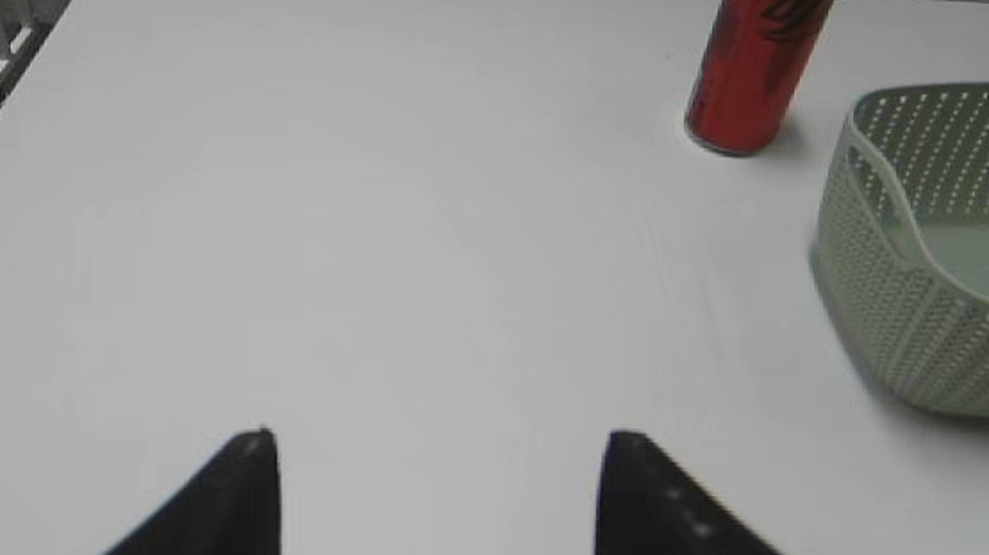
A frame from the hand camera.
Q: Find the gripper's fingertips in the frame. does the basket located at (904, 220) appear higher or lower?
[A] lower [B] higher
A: B
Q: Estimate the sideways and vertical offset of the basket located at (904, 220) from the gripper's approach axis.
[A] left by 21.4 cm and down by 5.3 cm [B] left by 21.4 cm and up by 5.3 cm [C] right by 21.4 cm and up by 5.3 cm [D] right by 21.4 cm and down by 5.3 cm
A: D
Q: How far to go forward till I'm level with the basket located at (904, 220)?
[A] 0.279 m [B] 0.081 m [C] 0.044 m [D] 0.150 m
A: A
